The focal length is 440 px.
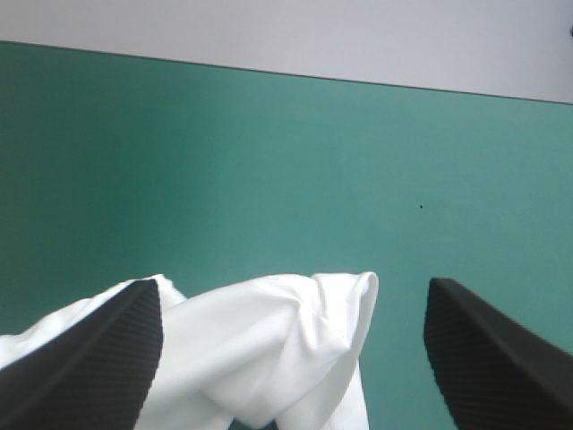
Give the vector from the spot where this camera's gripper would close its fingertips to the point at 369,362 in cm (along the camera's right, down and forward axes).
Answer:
(4.9, 6.8, 14.3)

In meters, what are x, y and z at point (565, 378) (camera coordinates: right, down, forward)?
(0.046, 0.030, 0.073)

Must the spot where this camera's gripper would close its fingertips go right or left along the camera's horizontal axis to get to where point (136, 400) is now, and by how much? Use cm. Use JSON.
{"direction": "left", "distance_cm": 3.7}

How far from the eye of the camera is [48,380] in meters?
0.073

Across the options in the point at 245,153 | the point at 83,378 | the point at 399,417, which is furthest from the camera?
the point at 245,153

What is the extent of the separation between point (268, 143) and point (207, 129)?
0.169 ft

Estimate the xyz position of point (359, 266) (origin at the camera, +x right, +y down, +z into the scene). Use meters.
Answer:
(0.050, 0.049, 0.298)

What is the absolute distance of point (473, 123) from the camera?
37.2cm

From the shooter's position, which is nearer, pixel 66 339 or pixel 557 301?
pixel 66 339

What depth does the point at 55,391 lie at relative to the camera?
0.233ft

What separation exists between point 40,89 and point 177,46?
123 millimetres

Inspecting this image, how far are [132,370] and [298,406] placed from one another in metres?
0.167

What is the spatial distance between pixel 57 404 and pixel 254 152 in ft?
0.932

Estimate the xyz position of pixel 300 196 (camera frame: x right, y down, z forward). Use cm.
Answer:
(1.1, 0.2, 32.7)

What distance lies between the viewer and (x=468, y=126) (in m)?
0.369

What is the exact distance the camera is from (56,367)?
0.077 meters

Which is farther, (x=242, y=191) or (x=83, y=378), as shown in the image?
(x=242, y=191)

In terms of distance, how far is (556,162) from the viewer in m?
0.353

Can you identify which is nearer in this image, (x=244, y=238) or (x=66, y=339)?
(x=66, y=339)

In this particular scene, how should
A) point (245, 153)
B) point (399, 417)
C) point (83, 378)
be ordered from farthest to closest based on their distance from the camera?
point (245, 153) → point (399, 417) → point (83, 378)

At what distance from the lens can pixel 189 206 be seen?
12.56 inches

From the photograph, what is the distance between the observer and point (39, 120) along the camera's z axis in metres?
0.357

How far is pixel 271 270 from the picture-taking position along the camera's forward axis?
0.967 feet

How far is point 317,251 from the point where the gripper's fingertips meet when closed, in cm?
18.2

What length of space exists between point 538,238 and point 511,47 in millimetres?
213

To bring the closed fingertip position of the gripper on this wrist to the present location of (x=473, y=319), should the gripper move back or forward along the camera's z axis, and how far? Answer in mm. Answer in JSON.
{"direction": "back", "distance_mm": 28}

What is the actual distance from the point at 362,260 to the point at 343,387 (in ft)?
0.274
